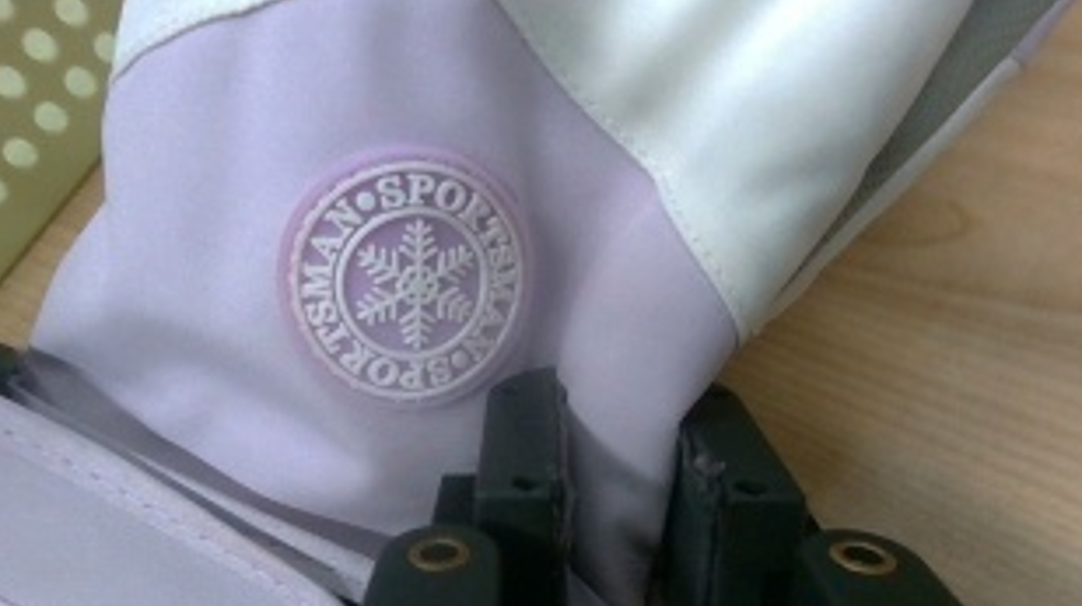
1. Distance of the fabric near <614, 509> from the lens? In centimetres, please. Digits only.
9.3
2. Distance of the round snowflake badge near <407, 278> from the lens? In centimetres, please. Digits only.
8.8
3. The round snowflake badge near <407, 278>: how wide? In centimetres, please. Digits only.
2.7
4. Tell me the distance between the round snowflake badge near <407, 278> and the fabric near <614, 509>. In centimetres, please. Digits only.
3.7
